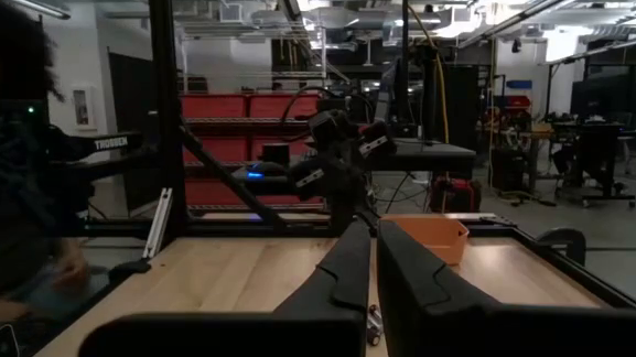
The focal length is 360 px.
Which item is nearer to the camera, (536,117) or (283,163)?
(283,163)

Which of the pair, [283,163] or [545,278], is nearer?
[545,278]

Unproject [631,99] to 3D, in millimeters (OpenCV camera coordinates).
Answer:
(4000, -1007, 4430)

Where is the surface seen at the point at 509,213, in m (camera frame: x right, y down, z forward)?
(2.051, 0.372, 3.775)

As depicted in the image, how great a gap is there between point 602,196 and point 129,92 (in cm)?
544.2

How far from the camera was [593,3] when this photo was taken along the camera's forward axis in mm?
4364

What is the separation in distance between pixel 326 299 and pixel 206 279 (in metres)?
0.569

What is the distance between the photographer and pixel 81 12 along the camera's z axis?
14.552 feet

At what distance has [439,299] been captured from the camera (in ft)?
0.200

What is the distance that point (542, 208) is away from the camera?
12.931 ft

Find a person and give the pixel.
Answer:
(18,175)

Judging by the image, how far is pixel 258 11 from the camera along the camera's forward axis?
4.600m

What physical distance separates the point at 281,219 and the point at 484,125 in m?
4.720

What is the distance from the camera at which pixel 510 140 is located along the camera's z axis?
4.619 metres

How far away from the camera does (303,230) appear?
774 mm

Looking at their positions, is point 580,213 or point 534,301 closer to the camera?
point 534,301

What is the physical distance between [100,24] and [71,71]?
0.683 meters

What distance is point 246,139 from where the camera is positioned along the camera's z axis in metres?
2.417
